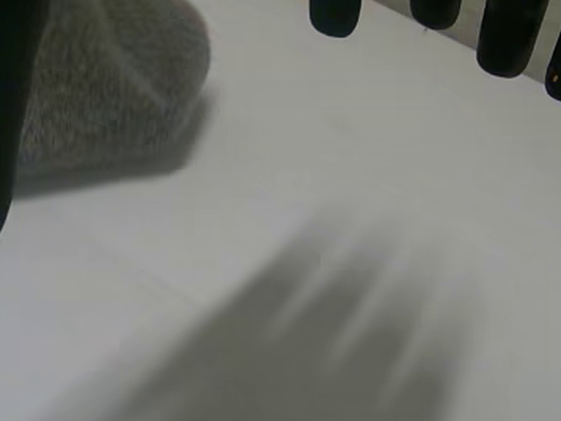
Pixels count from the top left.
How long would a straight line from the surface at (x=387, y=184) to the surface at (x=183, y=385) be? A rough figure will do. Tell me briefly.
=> Estimated: 23 centimetres.
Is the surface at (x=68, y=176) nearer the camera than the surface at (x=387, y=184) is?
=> yes
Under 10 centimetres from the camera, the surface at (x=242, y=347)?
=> no
